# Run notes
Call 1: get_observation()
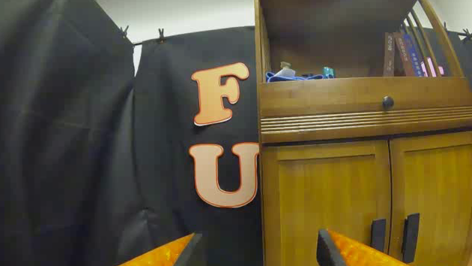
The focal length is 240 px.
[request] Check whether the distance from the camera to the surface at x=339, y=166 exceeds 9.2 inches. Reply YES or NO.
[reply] YES
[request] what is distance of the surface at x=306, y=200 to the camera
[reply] 18 inches
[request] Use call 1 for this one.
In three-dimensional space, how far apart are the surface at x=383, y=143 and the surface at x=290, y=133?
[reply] 8 inches
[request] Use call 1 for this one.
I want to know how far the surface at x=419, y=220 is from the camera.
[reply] 15 inches
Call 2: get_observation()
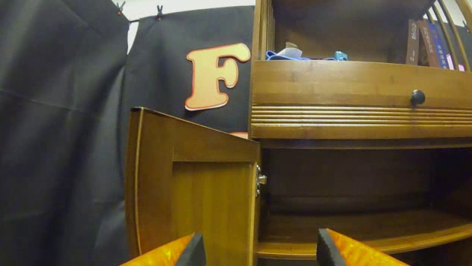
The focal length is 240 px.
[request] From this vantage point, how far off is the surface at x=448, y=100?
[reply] 12 inches
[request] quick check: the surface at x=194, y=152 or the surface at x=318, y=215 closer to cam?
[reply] The surface at x=194, y=152
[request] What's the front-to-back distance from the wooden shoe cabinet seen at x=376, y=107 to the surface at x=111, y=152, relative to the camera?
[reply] 21 inches
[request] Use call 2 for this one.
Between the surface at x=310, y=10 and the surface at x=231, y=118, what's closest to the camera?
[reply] The surface at x=310, y=10
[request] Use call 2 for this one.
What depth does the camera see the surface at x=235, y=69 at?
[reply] 36 inches
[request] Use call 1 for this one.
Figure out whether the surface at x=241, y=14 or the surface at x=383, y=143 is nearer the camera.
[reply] The surface at x=383, y=143
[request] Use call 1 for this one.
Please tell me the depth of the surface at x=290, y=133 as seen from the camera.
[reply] 19 inches
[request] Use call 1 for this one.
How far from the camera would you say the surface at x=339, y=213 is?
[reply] 17 inches
